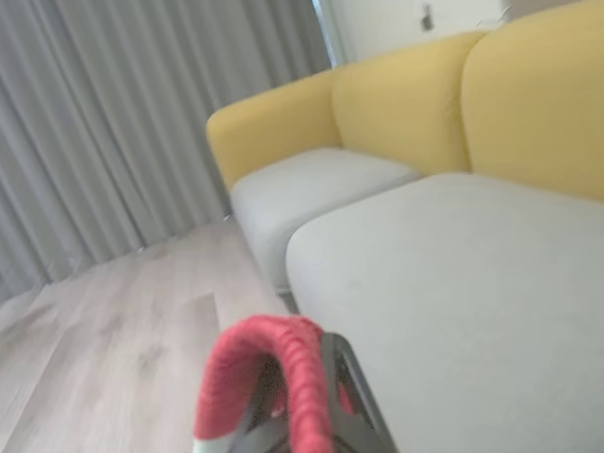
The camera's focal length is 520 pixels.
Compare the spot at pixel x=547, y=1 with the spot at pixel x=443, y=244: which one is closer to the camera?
the spot at pixel x=443, y=244
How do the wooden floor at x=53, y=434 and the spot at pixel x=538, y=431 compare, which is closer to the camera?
the spot at pixel x=538, y=431
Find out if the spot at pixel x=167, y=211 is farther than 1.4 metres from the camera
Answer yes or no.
yes
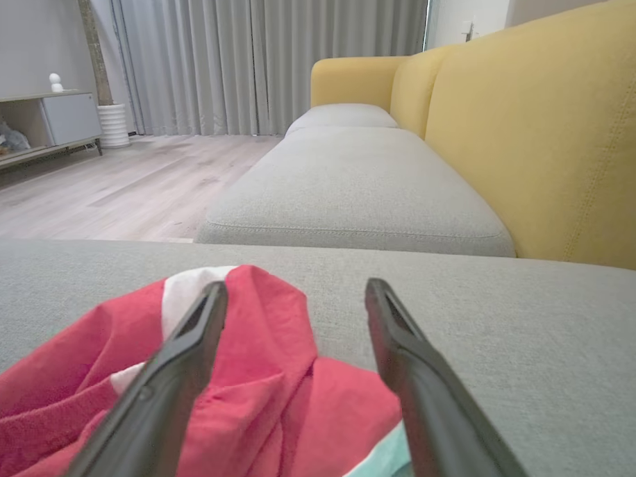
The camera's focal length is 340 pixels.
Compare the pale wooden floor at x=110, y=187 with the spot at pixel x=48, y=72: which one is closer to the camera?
the pale wooden floor at x=110, y=187
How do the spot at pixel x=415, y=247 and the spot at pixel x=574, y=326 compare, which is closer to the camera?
the spot at pixel x=574, y=326
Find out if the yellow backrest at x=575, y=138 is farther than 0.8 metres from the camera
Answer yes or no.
no
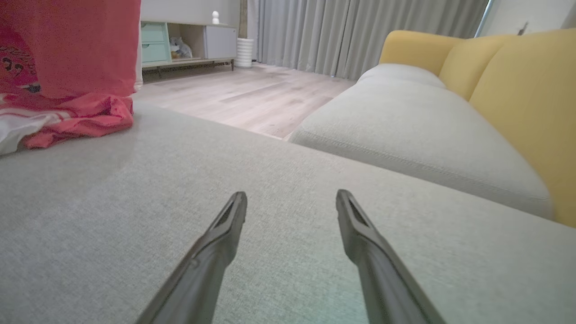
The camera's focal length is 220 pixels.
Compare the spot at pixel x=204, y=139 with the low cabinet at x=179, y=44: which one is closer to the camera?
the spot at pixel x=204, y=139
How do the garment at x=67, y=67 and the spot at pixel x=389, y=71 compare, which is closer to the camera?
the garment at x=67, y=67
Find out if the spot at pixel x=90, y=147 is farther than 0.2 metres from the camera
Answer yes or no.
yes
